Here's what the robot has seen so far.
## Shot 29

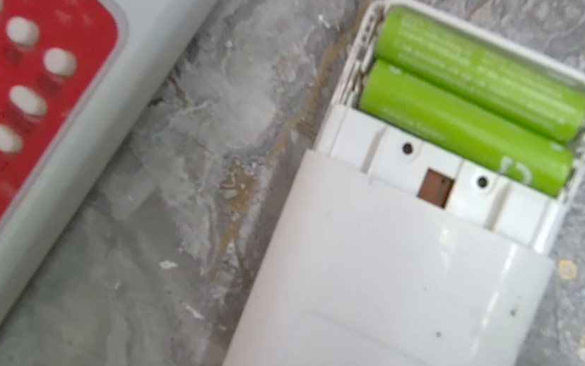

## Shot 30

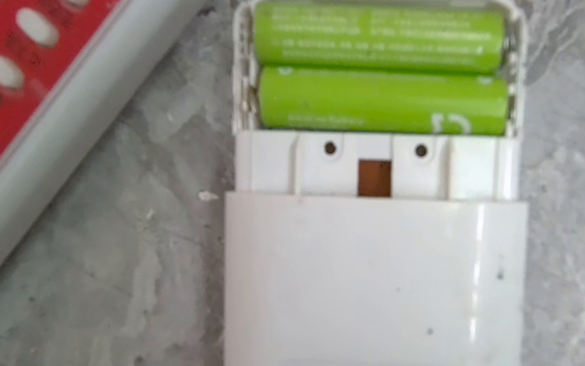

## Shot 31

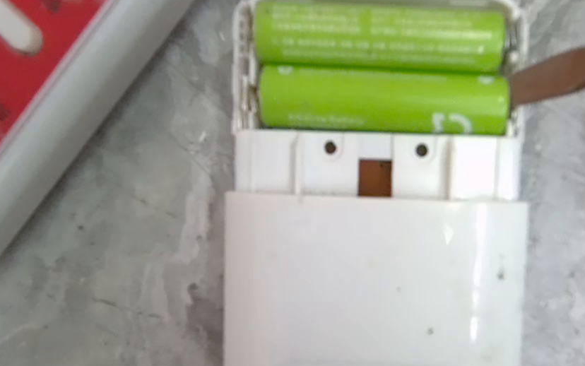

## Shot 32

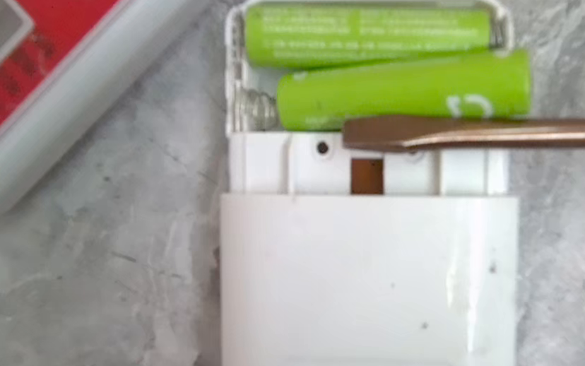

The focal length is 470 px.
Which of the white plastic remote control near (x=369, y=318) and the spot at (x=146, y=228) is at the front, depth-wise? Going with the white plastic remote control near (x=369, y=318).
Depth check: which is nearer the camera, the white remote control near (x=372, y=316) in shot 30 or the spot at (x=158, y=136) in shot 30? The white remote control near (x=372, y=316) in shot 30, it seems.
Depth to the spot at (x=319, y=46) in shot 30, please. Roughly 0.082 meters from the viewpoint.
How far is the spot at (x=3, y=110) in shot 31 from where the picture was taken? Around 0.092 meters.
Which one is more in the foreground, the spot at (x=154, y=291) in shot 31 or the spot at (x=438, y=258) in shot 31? The spot at (x=438, y=258) in shot 31 is nearer the lens.
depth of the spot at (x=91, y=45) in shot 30 Roughly 0.089 meters.
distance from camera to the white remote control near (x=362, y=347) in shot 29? Somewhere near 0.089 meters.
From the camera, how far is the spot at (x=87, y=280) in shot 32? Depth: 0.106 meters.
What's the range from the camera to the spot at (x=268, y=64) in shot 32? The camera is 0.089 meters from the spot at (x=268, y=64) in shot 32.
